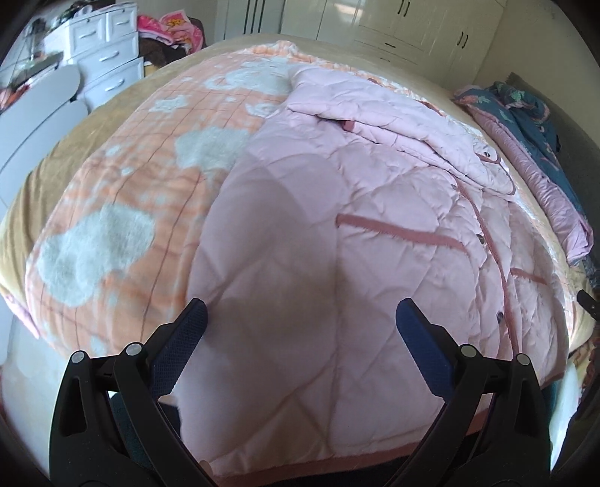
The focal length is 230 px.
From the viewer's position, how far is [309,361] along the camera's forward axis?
11.2 cm

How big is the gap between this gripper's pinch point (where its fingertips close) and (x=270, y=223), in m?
0.05

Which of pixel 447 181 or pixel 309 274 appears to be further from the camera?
pixel 447 181

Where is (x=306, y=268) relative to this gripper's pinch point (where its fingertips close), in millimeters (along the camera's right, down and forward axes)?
(4, -17, 6)

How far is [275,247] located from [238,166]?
88mm

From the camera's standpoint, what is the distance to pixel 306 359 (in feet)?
0.37

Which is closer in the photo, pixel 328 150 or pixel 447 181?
pixel 328 150

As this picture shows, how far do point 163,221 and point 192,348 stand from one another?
11.9 centimetres

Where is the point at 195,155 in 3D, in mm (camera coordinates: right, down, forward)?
(-113, -90, 220)

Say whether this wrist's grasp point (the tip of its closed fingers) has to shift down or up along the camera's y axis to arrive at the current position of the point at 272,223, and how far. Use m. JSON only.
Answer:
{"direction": "up", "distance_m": 0.045}

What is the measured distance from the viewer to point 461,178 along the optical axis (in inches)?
11.79

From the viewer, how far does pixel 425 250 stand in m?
0.17

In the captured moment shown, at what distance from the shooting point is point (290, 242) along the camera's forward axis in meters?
0.14

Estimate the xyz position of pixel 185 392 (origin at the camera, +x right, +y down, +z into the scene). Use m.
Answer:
(-0.058, 0.078, 0.088)

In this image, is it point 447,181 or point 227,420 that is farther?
point 447,181

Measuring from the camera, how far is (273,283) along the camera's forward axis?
12.4 centimetres

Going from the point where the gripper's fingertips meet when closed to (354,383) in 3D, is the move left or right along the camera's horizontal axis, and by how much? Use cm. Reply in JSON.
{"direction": "right", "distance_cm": 3.1}

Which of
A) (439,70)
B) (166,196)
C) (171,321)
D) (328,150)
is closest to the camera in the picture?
(171,321)

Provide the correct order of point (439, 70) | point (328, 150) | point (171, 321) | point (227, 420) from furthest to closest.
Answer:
point (439, 70) → point (328, 150) → point (171, 321) → point (227, 420)

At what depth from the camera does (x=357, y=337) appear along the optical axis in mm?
126

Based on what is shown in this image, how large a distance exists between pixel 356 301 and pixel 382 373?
0.05 metres

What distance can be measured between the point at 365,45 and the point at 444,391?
2823mm

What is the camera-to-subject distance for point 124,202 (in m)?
0.16

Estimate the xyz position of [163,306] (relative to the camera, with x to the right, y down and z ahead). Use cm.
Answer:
(-8.9, 4.4, 12.7)

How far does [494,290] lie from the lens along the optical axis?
0.17 m

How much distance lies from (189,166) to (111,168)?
98 millimetres

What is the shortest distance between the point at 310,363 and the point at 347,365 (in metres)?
0.02
